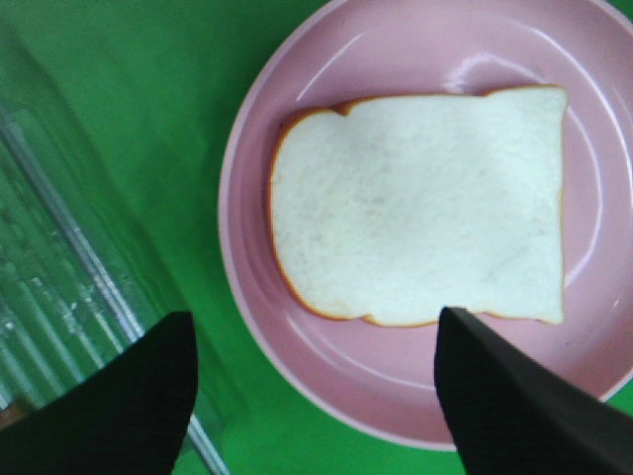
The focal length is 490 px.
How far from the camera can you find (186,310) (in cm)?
22.7

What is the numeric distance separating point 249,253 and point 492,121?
0.381 feet

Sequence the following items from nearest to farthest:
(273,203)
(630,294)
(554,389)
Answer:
(554,389)
(273,203)
(630,294)

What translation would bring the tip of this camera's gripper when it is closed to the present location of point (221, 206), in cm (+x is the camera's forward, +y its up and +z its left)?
(7.3, 3.6, 3.7)

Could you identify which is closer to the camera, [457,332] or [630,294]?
[457,332]

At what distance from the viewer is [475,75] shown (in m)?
0.223

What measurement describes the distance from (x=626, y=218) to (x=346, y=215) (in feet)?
0.453

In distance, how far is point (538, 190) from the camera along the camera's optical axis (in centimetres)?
21.0

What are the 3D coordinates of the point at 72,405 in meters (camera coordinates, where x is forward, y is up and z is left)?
(0.078, -0.030, 0.038)

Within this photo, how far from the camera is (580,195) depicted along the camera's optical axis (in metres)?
0.234

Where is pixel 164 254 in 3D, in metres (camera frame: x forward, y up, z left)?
(0.224, -0.018, 0.069)

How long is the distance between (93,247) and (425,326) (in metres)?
0.151

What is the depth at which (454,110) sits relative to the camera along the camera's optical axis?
20.3cm

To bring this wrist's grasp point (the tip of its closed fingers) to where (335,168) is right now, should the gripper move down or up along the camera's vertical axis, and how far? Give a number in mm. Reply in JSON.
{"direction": "up", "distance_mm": 51}

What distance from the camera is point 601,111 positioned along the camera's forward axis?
22.6 centimetres

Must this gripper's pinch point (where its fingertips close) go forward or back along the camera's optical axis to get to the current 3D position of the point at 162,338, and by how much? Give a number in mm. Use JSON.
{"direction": "back", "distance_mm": 21}

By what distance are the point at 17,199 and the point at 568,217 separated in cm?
25.1

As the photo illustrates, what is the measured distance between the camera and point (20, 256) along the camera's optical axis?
0.217 meters

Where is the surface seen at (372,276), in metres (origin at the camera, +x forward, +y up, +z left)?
(0.207, -0.026, -0.024)

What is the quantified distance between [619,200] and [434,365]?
0.166m

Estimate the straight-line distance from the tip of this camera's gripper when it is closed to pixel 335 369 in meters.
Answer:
0.107

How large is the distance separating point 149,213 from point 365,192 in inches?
3.85

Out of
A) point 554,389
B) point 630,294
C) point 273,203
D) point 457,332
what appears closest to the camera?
point 554,389

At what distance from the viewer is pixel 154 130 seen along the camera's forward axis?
0.218 metres

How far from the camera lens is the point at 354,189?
0.200 metres

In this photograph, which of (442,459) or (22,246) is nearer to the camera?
(22,246)

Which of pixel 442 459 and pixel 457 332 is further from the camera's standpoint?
pixel 442 459
